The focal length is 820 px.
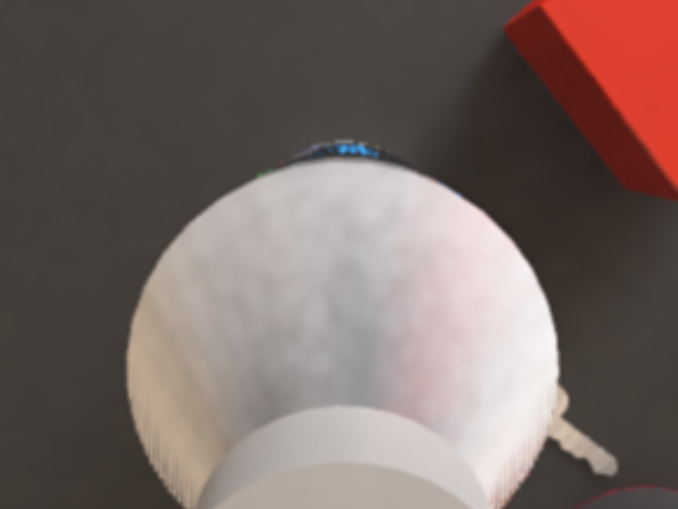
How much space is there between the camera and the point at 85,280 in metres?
0.28

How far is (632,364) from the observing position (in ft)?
0.94

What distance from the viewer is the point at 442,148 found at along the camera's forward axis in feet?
0.90

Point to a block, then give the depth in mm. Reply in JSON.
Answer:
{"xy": [665, 48], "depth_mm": 220}

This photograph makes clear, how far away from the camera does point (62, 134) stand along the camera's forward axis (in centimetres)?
27.6
